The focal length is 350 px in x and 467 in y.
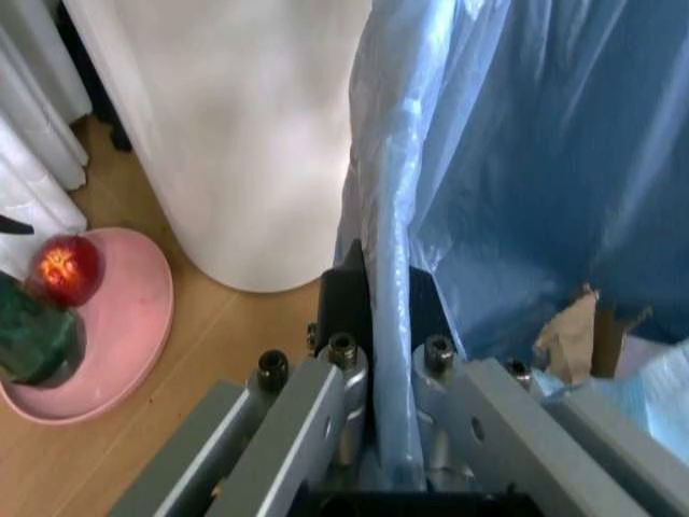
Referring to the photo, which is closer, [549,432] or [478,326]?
[549,432]

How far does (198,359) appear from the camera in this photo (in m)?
0.47

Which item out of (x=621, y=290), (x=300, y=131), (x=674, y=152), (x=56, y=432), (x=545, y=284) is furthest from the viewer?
(x=56, y=432)

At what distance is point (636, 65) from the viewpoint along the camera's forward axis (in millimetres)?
167

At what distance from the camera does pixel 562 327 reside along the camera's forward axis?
0.732ft

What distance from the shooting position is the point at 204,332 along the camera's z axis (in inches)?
19.06

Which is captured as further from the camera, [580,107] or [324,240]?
[324,240]

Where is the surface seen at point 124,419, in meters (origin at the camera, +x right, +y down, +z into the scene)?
(-0.271, 0.149, 0.432)

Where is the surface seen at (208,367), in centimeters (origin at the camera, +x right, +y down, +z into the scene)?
(-17.8, 10.8, 46.6)

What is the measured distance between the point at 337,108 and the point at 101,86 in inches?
20.29

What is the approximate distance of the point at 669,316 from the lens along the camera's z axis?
200 millimetres

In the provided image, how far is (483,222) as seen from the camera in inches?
9.65

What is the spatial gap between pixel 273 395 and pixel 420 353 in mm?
40

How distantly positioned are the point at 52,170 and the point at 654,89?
0.67 meters

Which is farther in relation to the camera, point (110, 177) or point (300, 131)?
point (110, 177)

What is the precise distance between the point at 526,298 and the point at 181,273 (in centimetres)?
45.9

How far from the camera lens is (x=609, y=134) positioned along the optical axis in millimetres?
187

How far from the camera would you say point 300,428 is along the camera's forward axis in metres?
0.07

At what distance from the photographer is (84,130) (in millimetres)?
603

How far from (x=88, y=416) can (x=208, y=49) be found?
0.36m

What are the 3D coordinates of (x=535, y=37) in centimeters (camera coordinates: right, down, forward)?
(10.3, -8.9, 18.1)

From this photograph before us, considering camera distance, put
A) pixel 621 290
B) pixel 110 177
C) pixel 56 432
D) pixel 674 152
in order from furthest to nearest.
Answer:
1. pixel 110 177
2. pixel 56 432
3. pixel 621 290
4. pixel 674 152

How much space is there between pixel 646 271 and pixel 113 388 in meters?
0.54
